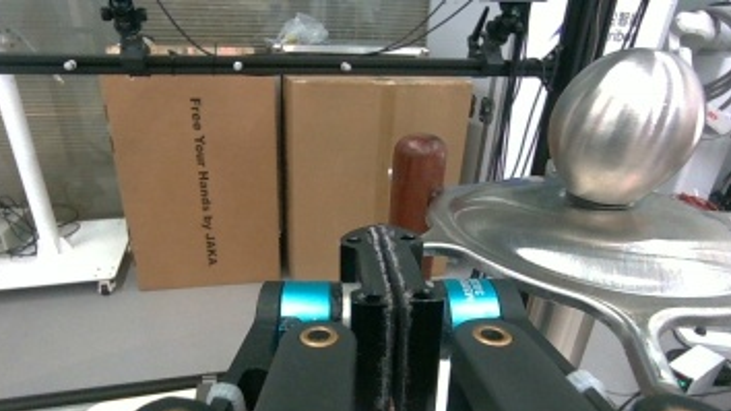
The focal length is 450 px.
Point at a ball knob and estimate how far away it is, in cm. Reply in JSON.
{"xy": [626, 114], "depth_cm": 10.0}
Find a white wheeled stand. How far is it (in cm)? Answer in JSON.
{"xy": [38, 257], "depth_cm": 205.1}
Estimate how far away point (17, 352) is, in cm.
159.3
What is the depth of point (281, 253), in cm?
207.8
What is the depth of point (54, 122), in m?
2.312
